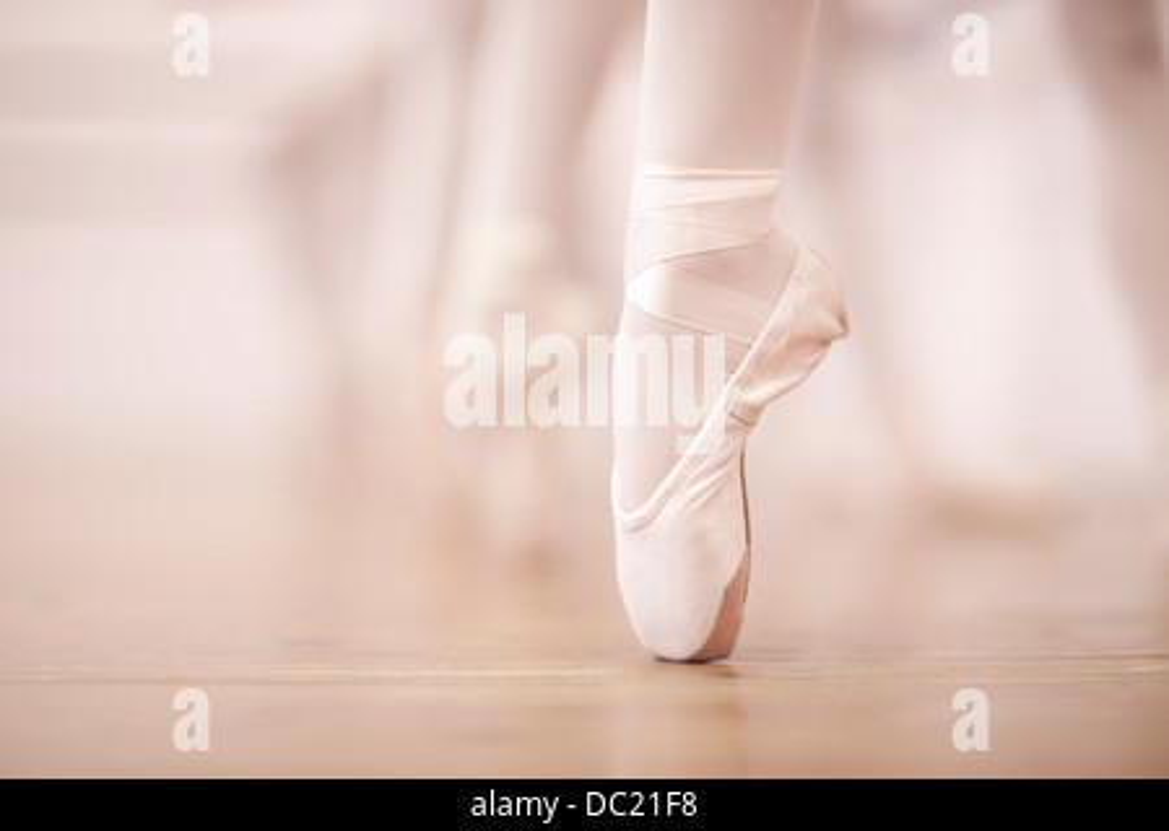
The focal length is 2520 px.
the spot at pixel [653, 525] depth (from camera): 4.2 feet
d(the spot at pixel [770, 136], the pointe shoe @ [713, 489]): 0.6 feet
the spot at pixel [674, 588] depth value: 4.2 feet
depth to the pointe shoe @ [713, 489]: 4.2 feet
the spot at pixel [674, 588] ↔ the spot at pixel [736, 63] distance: 0.9 feet
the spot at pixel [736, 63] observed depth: 4.1 feet
